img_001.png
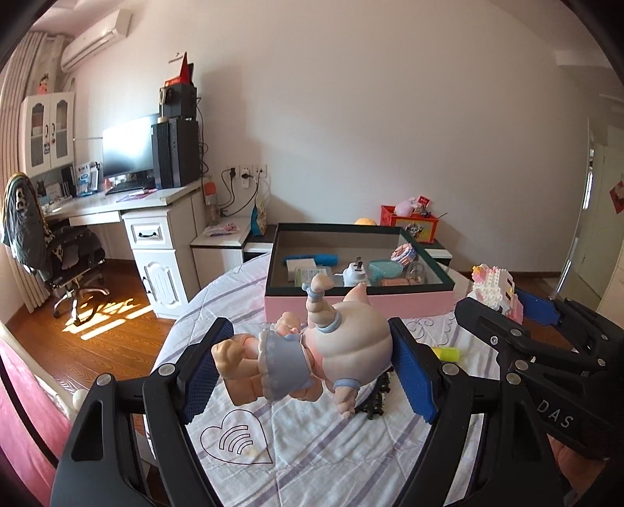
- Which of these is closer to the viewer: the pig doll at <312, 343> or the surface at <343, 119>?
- It looks like the pig doll at <312, 343> is nearer.
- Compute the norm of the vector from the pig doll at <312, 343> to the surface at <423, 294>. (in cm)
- Straight line: 27.8 centimetres.
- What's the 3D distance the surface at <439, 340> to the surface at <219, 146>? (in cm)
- Estimated: 149.1 centimetres.
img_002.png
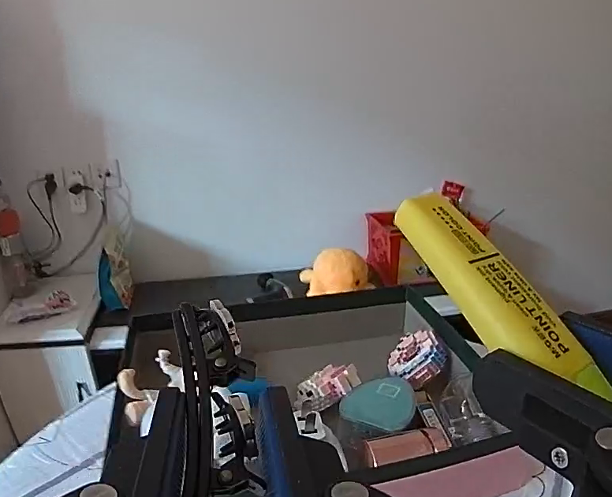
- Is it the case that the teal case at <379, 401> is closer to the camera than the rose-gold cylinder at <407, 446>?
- No.
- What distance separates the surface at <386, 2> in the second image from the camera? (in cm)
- 134.4 centimetres from the camera.
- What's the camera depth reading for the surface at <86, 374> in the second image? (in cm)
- Approximately 108.9 centimetres.
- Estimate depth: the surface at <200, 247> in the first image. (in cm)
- Its depth is about 119.5 centimetres.
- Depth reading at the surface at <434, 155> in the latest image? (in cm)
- The depth is 151.0 centimetres.
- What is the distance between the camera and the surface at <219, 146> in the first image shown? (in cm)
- 131.4 centimetres.
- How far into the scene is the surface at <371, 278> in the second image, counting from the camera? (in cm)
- Close to 141.0 centimetres.
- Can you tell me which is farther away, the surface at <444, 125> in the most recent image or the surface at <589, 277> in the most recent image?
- the surface at <589, 277> in the most recent image
